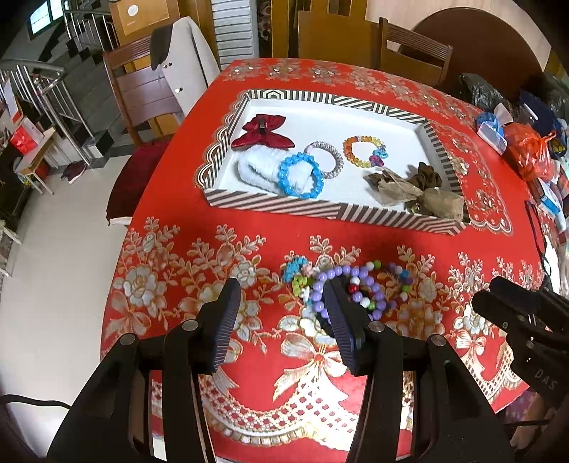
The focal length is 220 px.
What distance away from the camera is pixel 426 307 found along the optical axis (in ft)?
0.634

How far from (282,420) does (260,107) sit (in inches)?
17.13

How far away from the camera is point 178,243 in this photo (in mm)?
228

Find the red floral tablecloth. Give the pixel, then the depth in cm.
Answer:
(221, 249), 22.5 cm

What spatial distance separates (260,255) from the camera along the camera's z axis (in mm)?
223

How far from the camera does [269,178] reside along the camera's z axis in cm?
23.5

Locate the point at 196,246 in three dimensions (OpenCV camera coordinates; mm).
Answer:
(-92, 15, 226)

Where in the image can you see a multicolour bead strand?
(395, 281)

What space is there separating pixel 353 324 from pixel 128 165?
3.188ft

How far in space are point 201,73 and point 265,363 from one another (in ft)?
2.917

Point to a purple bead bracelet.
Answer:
[318, 286]

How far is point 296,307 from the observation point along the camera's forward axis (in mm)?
199

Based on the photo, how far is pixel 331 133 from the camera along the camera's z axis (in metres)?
0.305

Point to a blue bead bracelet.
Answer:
[301,175]

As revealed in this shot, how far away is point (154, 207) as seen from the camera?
9.88 inches

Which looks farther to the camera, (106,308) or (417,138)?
(417,138)

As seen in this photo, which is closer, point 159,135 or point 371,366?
point 371,366

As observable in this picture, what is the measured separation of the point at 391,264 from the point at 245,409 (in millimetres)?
205

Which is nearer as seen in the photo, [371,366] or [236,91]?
[371,366]

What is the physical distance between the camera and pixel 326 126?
313 mm

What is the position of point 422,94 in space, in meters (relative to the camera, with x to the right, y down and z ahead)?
(0.390, -0.383, 0.425)
